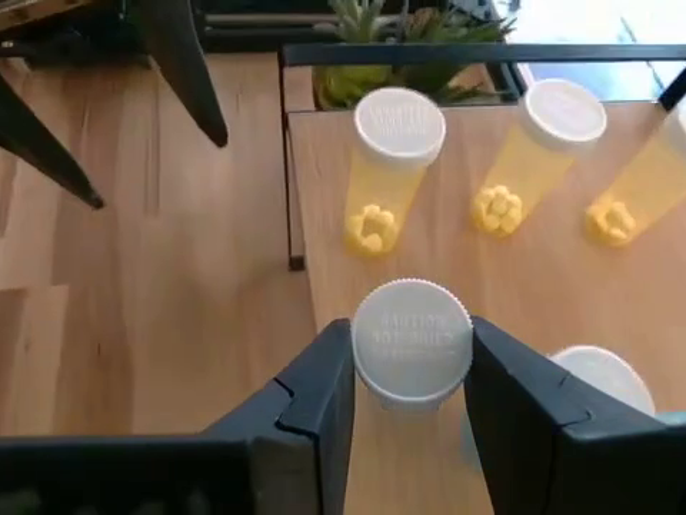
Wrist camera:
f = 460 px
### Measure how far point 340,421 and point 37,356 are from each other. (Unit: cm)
Approximately 28.4 cm.

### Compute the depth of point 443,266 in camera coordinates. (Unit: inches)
7.0 in.

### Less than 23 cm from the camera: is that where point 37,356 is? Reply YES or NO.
NO

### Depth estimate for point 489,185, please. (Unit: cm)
It's roughly 17.4 cm from the lens.

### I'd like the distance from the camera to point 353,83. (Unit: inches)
Close to 12.6 in.

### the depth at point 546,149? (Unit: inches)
About 5.5 in from the camera.

